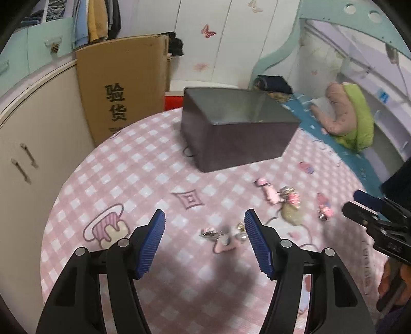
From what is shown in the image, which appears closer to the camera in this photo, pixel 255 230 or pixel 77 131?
pixel 255 230

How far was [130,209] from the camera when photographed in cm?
14.3

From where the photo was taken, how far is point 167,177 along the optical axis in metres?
0.175

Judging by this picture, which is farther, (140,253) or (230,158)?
(230,158)

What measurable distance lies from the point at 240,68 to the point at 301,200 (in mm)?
1487

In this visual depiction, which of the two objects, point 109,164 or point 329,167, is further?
point 329,167

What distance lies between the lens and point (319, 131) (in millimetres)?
1052

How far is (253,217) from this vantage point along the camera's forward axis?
0.103 m

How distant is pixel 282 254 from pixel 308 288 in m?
0.115

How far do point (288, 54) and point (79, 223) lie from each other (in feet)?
5.927

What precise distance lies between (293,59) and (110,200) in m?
1.838

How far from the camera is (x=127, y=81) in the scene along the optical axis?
0.593 metres

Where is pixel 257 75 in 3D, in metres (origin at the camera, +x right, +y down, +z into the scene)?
(0.480, -0.912, 1.251)

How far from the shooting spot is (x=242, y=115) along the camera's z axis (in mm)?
158

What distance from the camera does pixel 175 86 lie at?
1139 millimetres

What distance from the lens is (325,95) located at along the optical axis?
3.796 feet

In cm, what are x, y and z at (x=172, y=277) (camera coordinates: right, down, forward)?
(-2.8, 8.8, 10.9)

